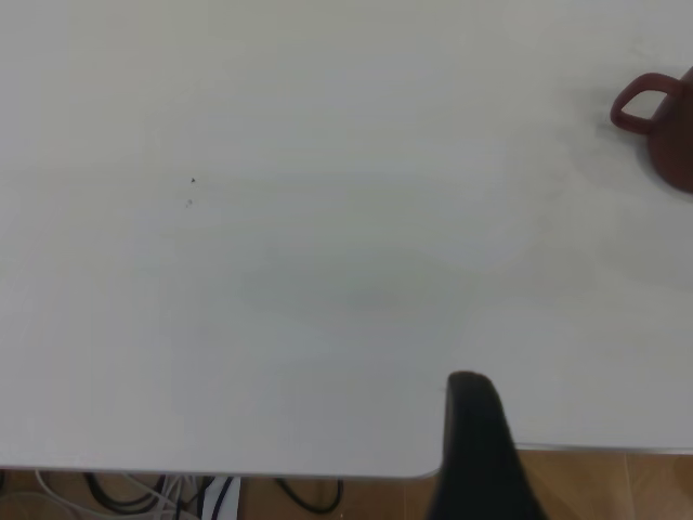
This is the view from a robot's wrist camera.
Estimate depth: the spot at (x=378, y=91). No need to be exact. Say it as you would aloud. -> sixty centimetres
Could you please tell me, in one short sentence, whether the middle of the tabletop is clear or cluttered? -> The middle of the tabletop is clear, apart from a few tiny specks.
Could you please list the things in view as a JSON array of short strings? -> ["mug", "white tabletop", "cables", "floor", "dark gripper finger"]
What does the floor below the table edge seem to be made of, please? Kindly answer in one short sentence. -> The floor seems to be made of brownish tiles or wood.
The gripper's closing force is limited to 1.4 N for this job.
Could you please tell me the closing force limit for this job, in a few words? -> 1.4 N
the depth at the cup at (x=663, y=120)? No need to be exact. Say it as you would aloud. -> fifty-four centimetres
